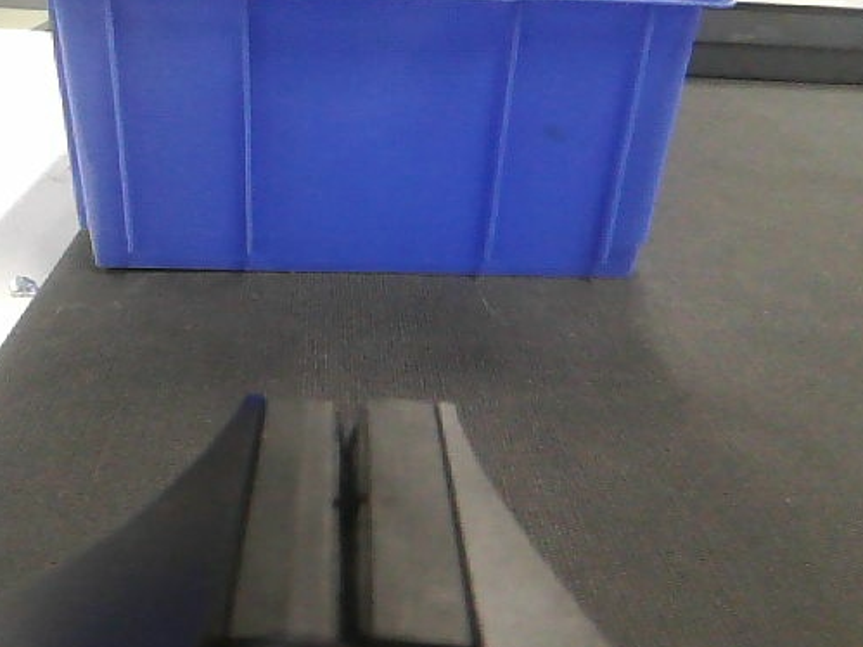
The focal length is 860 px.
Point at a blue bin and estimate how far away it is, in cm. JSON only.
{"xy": [367, 106], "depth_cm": 44.5}
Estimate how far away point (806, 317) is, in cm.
47.1
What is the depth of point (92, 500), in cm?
31.1
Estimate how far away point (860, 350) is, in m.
0.440
